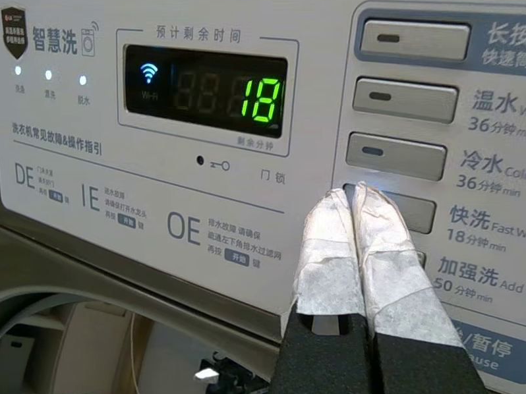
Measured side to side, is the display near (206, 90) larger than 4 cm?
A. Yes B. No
B. No
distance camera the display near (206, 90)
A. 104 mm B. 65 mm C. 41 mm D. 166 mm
D. 166 mm
